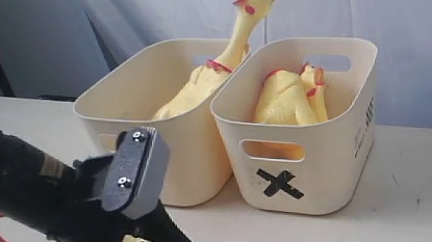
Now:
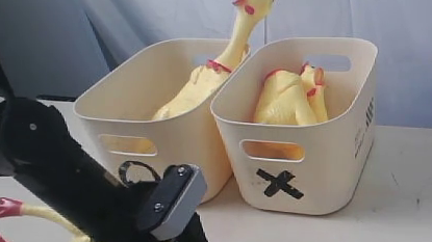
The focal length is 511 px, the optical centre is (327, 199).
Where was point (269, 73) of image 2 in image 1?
[269, 73]
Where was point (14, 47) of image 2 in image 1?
[14, 47]
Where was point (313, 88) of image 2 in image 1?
[313, 88]
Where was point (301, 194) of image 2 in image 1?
[301, 194]
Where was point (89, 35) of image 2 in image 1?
[89, 36]
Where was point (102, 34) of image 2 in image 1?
[102, 35]
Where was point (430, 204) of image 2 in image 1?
[430, 203]
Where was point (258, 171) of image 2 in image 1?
[258, 171]
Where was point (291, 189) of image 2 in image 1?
[292, 189]
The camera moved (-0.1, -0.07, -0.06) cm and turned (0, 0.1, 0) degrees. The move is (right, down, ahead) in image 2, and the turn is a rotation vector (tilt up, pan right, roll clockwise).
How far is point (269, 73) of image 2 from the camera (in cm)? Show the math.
In image 1: (269, 73)
Lens distortion: small
Without the rotation = (269, 73) rotated by (0, -0.1, 0) degrees = (268, 73)
Parallax in x = 268 - 269 = -1 px, too small to triangulate
Estimated depth ≈ 77.3 cm
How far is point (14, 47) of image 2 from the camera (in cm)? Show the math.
In image 1: (14, 47)
Lens distortion: small
Without the rotation = (14, 47) rotated by (0, -0.1, 0) degrees = (13, 47)
Parallax in x = 13 - 14 = -1 px, too small to triangulate
Estimated depth ≈ 124.0 cm
